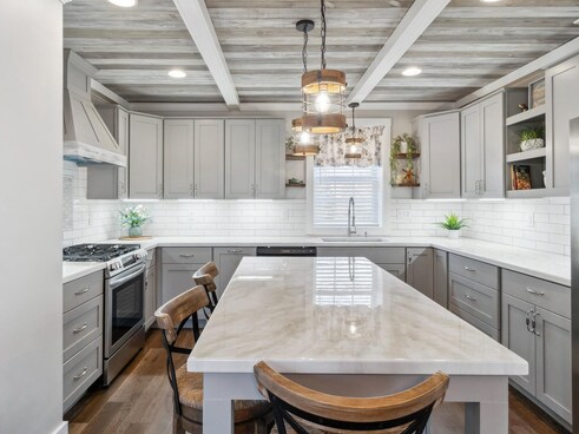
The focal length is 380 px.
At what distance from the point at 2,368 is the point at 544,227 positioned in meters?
3.95

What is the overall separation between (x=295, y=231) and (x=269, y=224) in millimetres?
337

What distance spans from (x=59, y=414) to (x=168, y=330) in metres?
1.24

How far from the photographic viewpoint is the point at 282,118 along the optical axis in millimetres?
4351

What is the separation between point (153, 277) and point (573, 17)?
13.3 feet

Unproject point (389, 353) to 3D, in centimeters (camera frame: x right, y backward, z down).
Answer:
(29, -112, 40)

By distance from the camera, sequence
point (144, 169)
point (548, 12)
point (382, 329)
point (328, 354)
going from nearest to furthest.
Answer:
point (328, 354) < point (382, 329) < point (548, 12) < point (144, 169)

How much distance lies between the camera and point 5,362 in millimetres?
1583

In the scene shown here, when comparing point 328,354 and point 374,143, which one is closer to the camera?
point 328,354

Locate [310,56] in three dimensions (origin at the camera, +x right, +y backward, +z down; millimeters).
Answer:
(172, -3078, -1335)

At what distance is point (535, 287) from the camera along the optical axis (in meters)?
2.51

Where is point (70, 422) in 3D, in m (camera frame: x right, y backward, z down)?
(-1.37, -2.32, 1.28)

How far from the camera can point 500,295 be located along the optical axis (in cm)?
292

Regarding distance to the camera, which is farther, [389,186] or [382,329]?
[389,186]

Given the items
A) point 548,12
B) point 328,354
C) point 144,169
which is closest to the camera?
point 328,354

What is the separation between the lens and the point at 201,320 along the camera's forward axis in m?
4.24

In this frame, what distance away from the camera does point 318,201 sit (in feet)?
15.5

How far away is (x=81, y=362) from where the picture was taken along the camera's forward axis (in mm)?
2418

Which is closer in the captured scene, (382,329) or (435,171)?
(382,329)

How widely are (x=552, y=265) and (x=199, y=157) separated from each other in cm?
343

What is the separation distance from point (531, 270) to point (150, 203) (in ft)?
12.8

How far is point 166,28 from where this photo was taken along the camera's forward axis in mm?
2533

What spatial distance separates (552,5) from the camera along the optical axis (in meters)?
2.33
